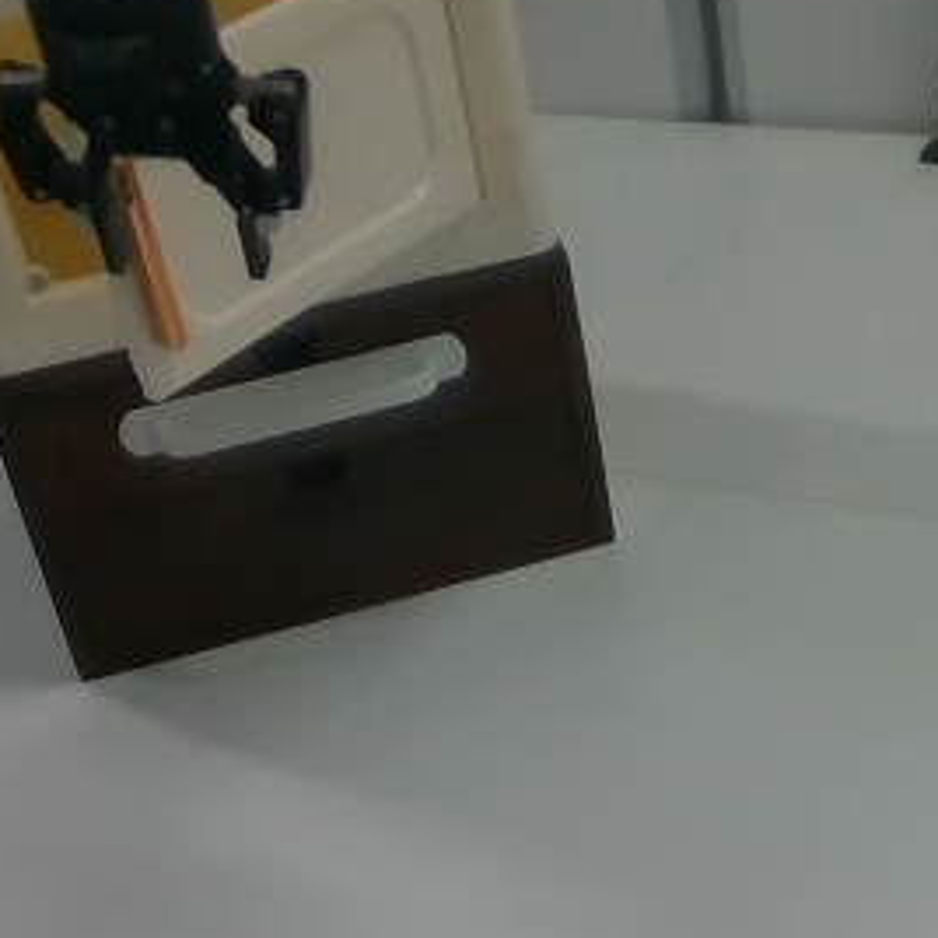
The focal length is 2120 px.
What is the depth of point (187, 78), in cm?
91.5
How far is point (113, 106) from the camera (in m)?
0.926
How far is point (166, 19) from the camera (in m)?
0.877
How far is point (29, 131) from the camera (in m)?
0.948
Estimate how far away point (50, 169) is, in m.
0.972
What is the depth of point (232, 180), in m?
0.955
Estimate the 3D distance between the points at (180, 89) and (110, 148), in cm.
4.6
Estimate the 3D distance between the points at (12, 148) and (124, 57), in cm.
10.1
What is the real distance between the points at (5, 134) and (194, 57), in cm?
10.7
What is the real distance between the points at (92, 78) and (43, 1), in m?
0.037
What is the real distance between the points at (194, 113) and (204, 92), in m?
0.013
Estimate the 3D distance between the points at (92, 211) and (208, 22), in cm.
12.1
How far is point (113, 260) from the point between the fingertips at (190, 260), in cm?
3.6
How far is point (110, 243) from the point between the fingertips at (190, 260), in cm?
3.9
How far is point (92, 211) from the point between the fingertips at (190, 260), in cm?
5.4
